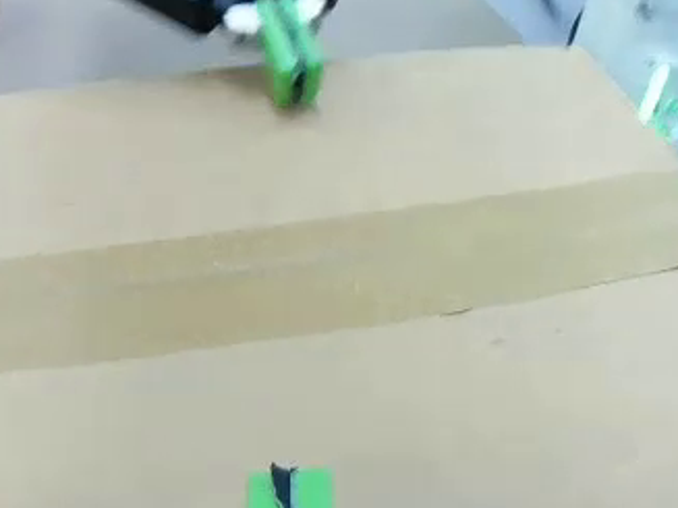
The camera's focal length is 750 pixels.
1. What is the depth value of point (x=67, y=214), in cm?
23.9 centimetres
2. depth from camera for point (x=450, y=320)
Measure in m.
0.215 metres
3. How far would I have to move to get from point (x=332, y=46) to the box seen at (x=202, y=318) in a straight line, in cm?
38.3 centimetres
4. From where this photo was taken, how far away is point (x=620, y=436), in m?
0.189 metres
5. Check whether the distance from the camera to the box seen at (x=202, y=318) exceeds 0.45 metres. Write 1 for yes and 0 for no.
0
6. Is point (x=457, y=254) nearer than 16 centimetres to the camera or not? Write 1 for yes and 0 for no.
0
